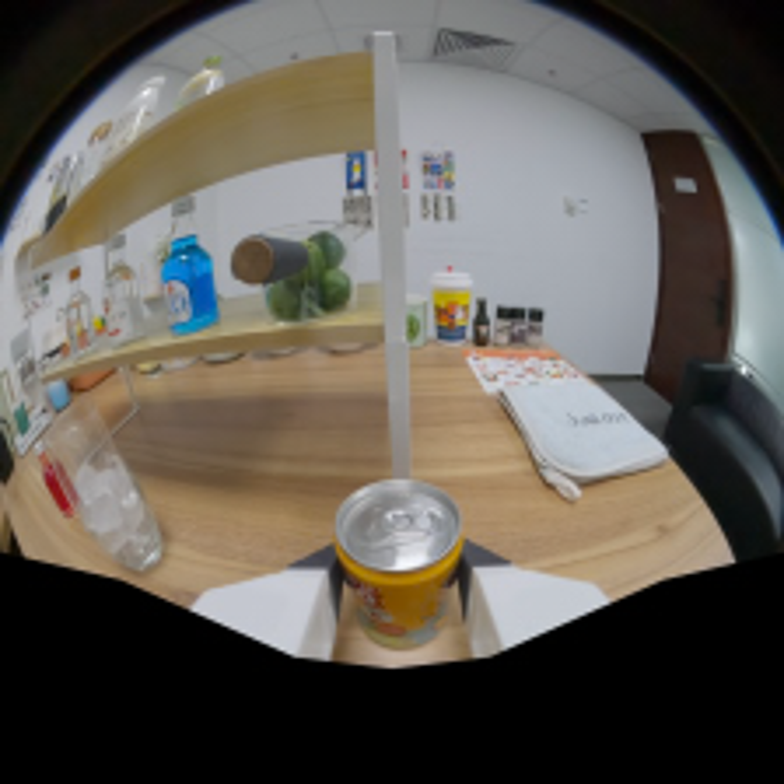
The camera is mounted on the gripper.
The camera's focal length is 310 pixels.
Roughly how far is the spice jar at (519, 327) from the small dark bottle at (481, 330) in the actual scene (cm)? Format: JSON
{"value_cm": 8.4}
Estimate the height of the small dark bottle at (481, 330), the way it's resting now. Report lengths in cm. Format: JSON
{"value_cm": 9.0}
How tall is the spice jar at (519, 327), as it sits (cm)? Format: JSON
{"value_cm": 7.1}
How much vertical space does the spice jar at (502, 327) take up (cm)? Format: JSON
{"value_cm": 7.4}
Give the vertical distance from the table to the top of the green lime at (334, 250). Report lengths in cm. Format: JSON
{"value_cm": 20.5}
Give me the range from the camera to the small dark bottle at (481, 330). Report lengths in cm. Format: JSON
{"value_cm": 59.6}
